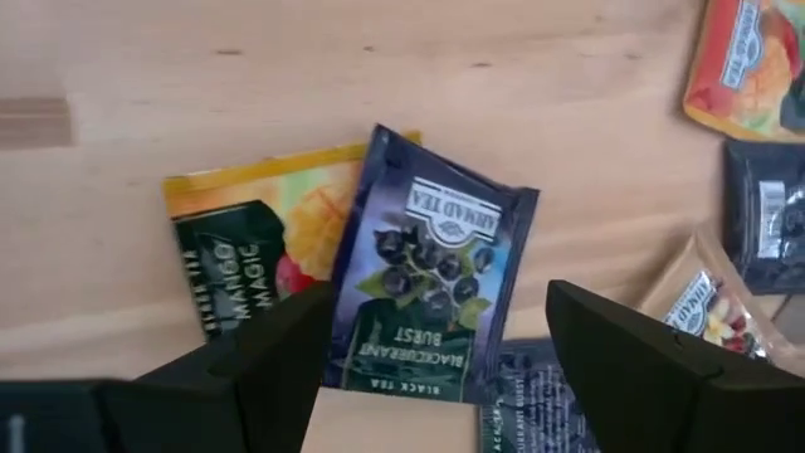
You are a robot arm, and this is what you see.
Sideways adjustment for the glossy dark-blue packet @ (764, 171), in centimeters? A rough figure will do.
14 centimeters right
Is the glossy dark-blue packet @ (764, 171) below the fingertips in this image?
no
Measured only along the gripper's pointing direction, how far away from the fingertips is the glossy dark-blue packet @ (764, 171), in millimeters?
73 millimeters
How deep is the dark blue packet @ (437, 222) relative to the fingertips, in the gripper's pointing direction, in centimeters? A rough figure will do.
3 centimeters
